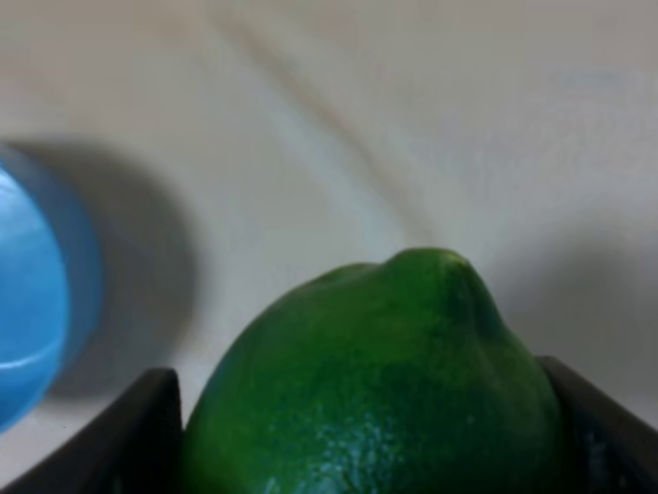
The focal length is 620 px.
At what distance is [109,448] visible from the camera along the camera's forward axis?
92 millimetres

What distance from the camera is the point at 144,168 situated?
0.911 ft

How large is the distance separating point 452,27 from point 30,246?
0.674 ft

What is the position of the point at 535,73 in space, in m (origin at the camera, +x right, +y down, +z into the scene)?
(0.088, -0.076, 0.274)

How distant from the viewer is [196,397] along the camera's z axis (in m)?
0.289

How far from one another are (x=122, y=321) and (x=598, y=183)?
0.221m

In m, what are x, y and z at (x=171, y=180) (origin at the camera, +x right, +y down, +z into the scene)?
(-0.071, -0.030, 0.278)

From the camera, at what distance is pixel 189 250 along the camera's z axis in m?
0.281

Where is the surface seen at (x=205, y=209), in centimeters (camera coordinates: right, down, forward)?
(-5.6, -1.7, 28.0)

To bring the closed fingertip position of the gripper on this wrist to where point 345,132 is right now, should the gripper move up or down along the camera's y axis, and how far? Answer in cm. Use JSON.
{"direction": "up", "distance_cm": 8.1}

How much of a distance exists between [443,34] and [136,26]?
132 millimetres

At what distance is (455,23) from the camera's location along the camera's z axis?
27.2 cm

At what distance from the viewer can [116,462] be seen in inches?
3.71

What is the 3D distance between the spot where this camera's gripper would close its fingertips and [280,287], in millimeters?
166

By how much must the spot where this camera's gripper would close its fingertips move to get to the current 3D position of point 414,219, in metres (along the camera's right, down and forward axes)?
(0.035, -0.042, 0.160)

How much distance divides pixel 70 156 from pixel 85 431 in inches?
8.23

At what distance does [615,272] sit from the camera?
0.283 metres

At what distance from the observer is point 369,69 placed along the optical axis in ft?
0.898

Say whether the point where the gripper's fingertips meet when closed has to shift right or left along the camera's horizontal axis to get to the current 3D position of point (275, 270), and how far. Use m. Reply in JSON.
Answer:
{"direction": "left", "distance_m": 0.028}

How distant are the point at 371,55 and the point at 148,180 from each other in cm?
11.2

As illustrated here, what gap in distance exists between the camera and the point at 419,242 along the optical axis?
28.1 cm

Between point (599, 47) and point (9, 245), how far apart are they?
26.8 centimetres
